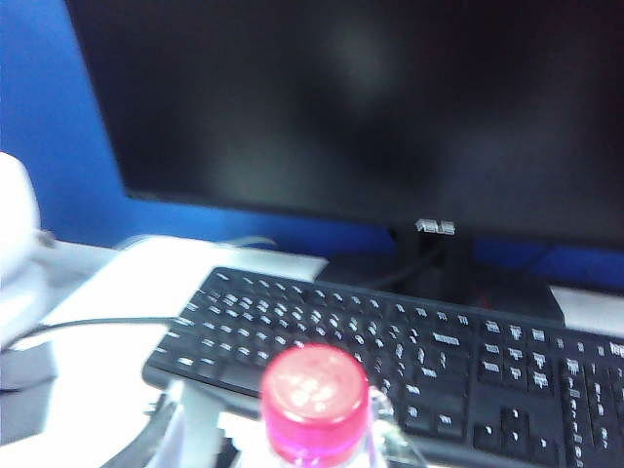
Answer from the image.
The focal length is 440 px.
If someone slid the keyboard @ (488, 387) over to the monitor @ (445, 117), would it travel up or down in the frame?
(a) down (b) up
b

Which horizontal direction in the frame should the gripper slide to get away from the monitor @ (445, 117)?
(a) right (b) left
b

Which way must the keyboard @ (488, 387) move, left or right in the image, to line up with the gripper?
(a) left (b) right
a

